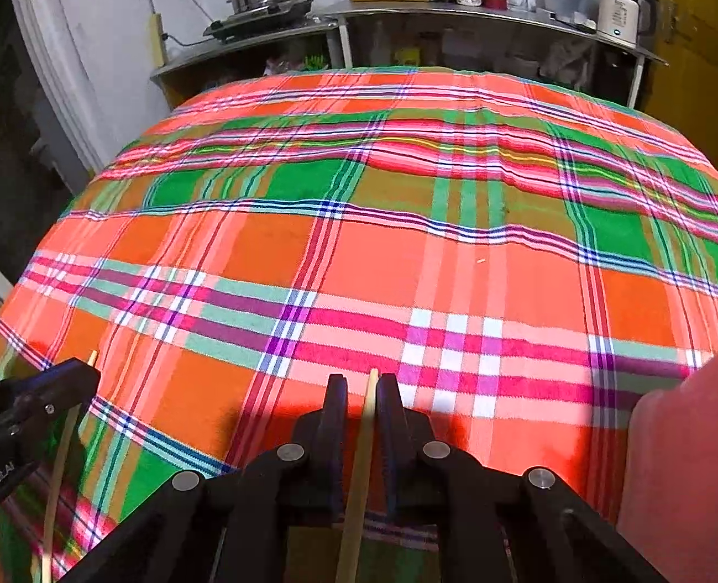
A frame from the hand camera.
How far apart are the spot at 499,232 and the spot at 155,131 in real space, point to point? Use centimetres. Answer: 42.5 cm
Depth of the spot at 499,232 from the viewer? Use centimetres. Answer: 16.1 cm
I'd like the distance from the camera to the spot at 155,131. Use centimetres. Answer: 35.1 cm
